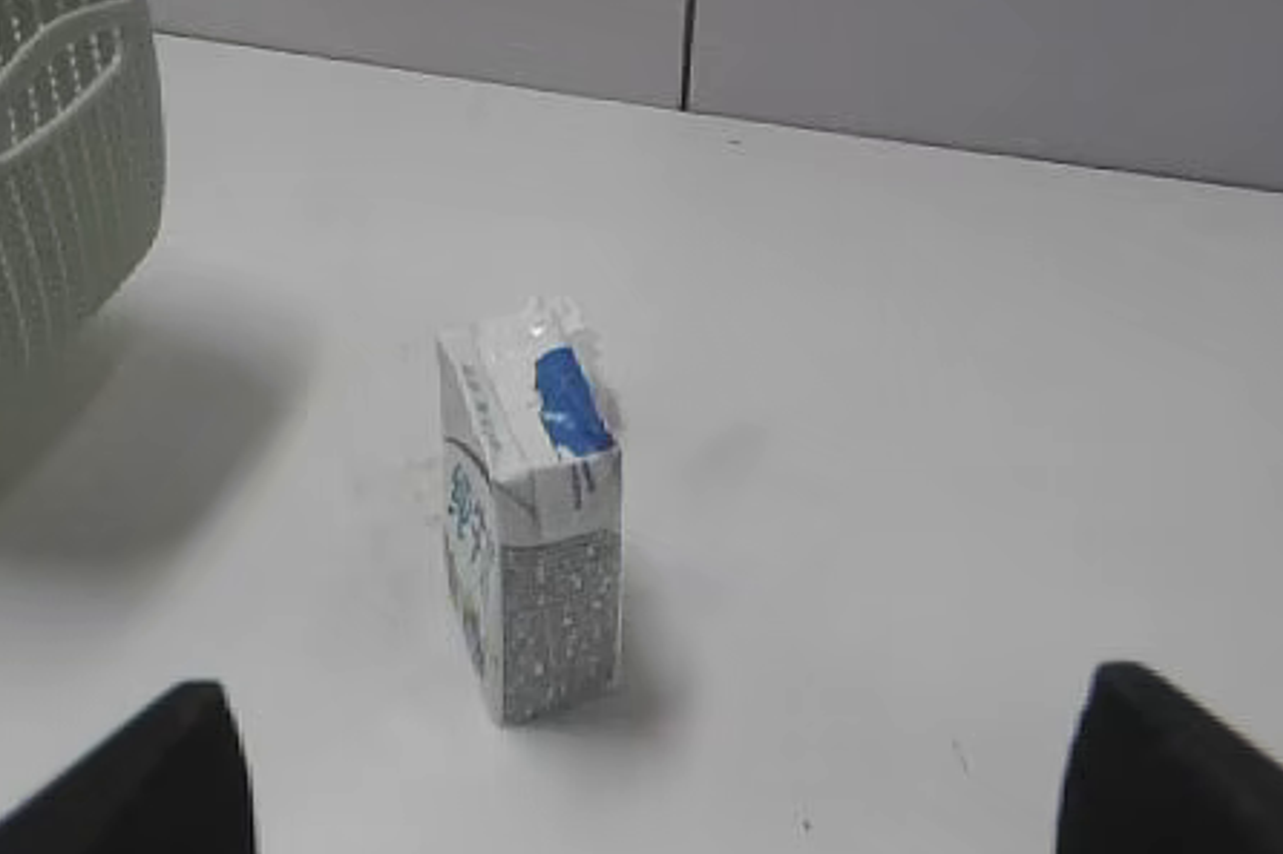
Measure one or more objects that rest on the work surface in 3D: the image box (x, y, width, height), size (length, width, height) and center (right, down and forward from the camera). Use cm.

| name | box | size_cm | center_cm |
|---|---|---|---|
| white and blue carton | [437, 302, 184, 423] | [6.5, 4.4, 10.2] | [-3.3, 3.0, 40.3] |

